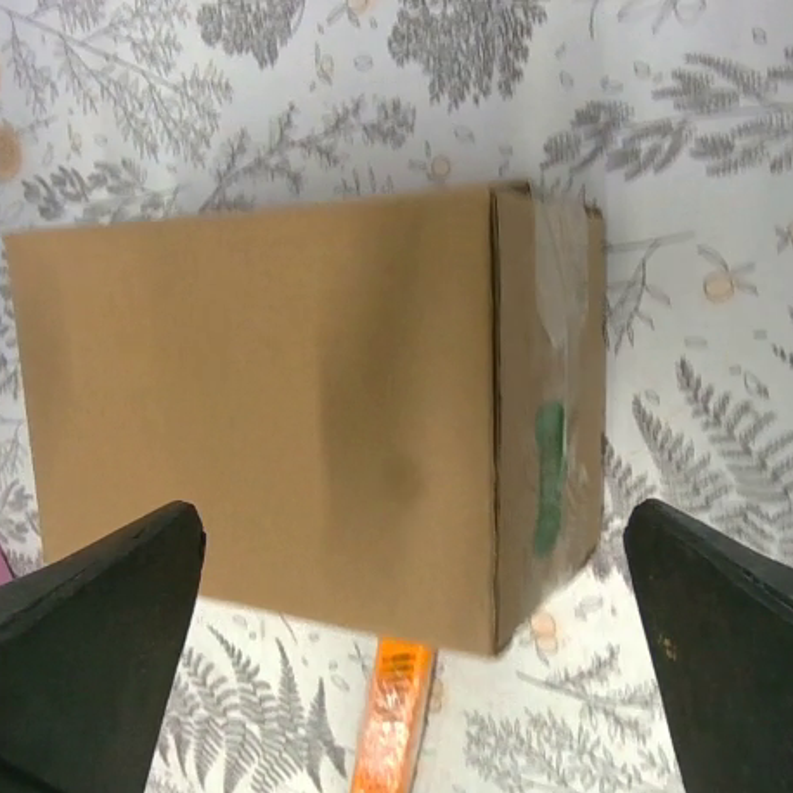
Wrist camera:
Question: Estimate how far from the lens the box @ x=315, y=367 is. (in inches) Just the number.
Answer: 7.8

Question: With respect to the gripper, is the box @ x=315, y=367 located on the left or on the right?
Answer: left

